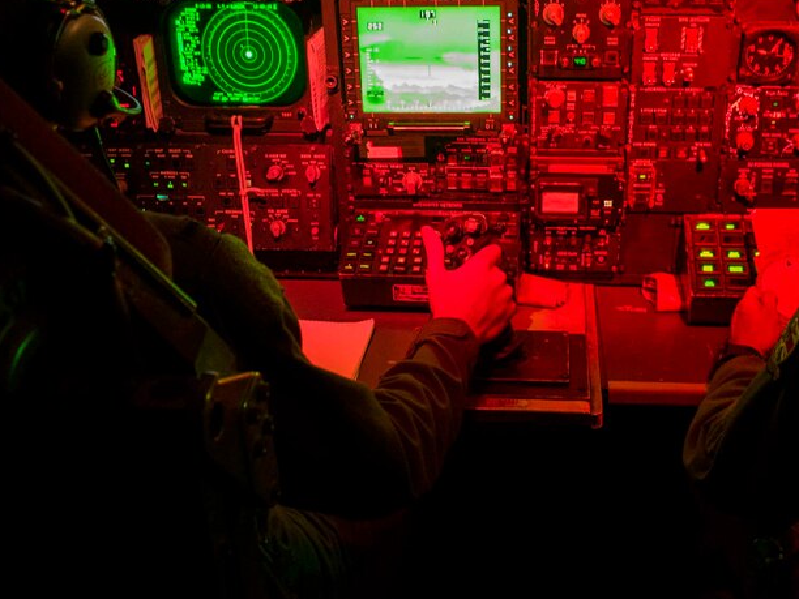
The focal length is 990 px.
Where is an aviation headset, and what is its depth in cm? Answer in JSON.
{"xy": [55, 18], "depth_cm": 64.2}
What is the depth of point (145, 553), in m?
0.585
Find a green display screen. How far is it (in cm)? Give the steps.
Position in the image: (430, 59)
Edges: (359, 54), (501, 63)
Span in pixels = sqrt((501 - 359)^2 + (63 - 54)^2) = 142 px
True span ≈ 18.1 cm
Distance = focal length * true span / span in pixels = 990 * 18.1 / 142 = 126.2 cm
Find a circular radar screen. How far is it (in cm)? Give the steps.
Position in the image: (235, 52)
Edges: (167, 45), (306, 63)
Span in pixels = sqrt((306 - 167)^2 + (63 - 45)^2) = 140 px
True span ≈ 18.2 cm
Distance = focal length * true span / span in pixels = 990 * 18.2 / 140 = 128.7 cm
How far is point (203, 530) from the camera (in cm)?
58.5
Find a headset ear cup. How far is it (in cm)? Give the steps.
Position in the image: (80, 64)
Edges: (80, 1), (80, 129)
Span in pixels = 129 - 1 = 128 px
True span ≈ 8.5 cm
Distance = focal length * true span / span in pixels = 990 * 8.5 / 128 = 65.7 cm
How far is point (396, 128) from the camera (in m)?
1.292
